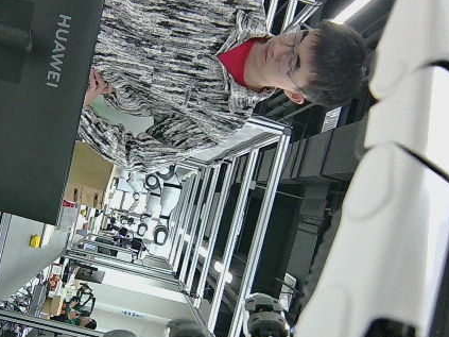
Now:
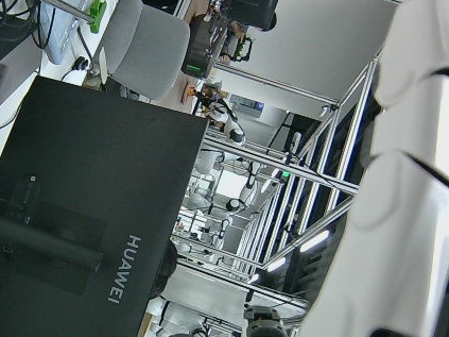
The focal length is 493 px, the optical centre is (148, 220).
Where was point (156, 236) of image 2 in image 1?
[86, 13]
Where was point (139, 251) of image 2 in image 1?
[71, 31]
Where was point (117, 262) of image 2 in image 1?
[50, 45]
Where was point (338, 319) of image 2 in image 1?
on the gripper
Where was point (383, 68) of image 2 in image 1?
moved
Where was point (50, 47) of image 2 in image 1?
out of view
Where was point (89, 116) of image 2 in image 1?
out of view
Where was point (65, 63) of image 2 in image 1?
out of view
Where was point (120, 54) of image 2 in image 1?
out of view
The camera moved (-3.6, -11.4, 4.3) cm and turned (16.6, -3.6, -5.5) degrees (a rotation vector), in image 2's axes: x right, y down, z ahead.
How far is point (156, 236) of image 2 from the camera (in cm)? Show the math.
Match in image 1: (86, 13)
Lens distortion: small
Without the rotation = (86, 13) rotated by (-16.6, 3.6, 5.5) degrees = (133, 164)
Parallax in y = 164 − 236 = -72 px
Pixels from centre = 164 − 220 = -56 px
Depth = (focal length × move down − pixels from centre × move ahead) ÷ parallax = (493 × (-11.4) − (-56) × 4.3) ÷ (-72) = (-5620.2 − (-240.8)) ÷ (-72) = -5379.4 ÷ (-72) = 74.7 cm
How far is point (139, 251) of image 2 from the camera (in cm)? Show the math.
Match in image 1: (71, 31)
Lens distortion: small
Without the rotation = (71, 31) rotated by (-16.6, 3.6, 5.5) degrees = (117, 178)
Parallax in y = 178 − 251 = -73 px
Pixels from centre = 178 − 220 = -42 px
Depth = (focal length × move down − pixels from centre × move ahead) ÷ parallax = (493 × (-11.4) − (-42) × 4.3) ÷ (-73) = (-5620.2 − (-180.6)) ÷ (-73) = -5439.6 ÷ (-73) = 74.5 cm
